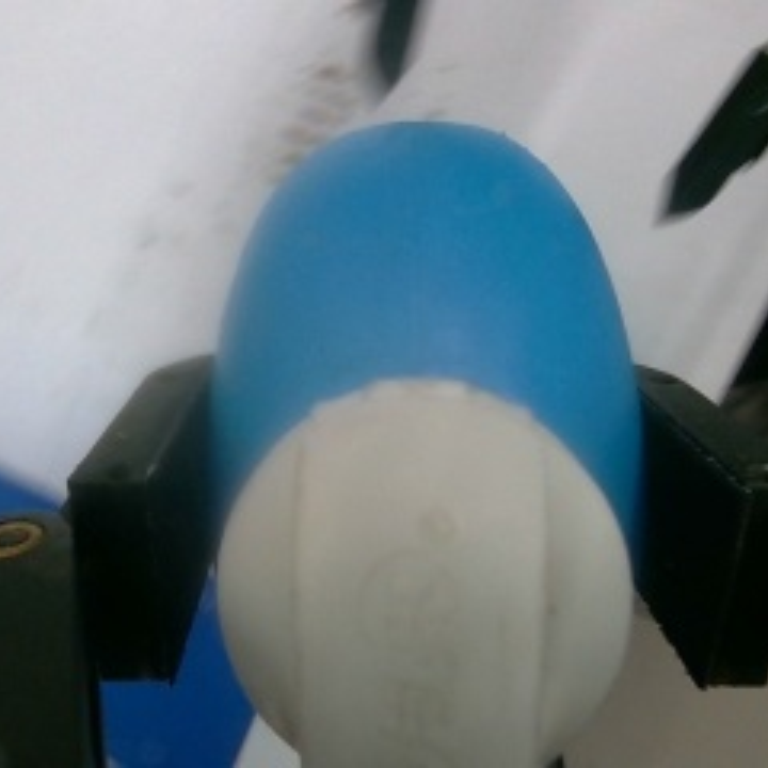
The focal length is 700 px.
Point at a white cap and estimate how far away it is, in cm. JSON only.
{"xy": [427, 574], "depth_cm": 5.9}
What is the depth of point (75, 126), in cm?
35.8
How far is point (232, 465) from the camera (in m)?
0.08
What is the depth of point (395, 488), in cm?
6.1
